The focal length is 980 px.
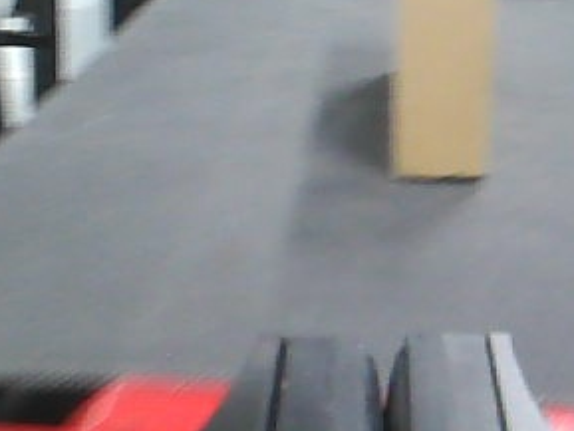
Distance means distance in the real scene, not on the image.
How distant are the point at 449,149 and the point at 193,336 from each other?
0.210m

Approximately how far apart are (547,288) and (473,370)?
38.6 cm

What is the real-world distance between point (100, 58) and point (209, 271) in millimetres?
359

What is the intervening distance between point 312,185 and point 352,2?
443 millimetres

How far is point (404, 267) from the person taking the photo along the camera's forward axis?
0.487 meters

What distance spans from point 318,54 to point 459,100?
277 mm

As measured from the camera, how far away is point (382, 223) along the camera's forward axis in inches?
20.86

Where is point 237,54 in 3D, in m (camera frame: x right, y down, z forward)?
(-0.041, -0.132, 0.802)

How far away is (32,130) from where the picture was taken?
2.053 ft

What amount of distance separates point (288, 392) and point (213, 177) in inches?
18.44

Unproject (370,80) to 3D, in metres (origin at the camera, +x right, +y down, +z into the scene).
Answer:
(0.064, -0.103, 0.743)

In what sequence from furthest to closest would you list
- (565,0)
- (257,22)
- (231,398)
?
(565,0)
(257,22)
(231,398)

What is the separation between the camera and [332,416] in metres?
0.099

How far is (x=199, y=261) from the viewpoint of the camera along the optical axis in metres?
0.479

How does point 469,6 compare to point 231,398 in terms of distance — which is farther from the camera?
point 469,6

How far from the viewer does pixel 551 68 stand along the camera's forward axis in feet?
2.616

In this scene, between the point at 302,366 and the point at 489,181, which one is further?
the point at 489,181

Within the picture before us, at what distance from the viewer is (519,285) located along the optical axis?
0.479 metres

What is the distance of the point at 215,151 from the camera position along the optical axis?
0.604 m

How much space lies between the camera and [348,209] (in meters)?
0.543

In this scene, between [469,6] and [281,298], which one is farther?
[469,6]

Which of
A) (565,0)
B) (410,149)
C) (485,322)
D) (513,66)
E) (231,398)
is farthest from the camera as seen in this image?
(565,0)

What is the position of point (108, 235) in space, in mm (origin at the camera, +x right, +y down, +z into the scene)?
(-88, 9, 499)
